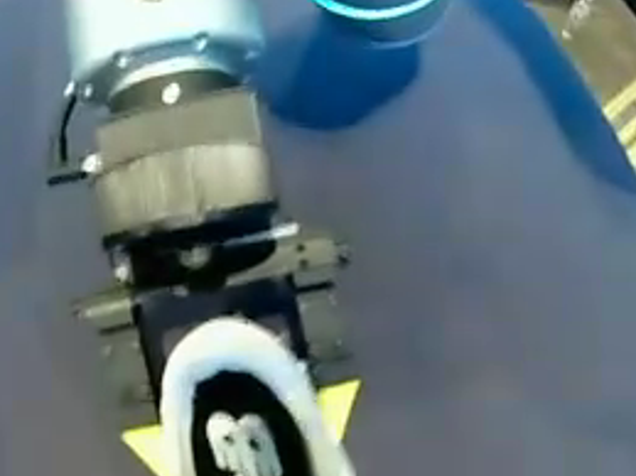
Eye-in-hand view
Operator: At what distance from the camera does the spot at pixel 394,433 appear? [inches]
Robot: 11.4 inches or so.
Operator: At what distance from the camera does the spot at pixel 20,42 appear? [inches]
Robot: 16.7 inches or so.
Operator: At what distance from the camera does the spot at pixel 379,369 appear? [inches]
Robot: 12.1 inches or so.
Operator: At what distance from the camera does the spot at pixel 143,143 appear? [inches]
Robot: 7.5 inches or so.
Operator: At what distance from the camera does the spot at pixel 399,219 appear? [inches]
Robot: 14.1 inches or so.
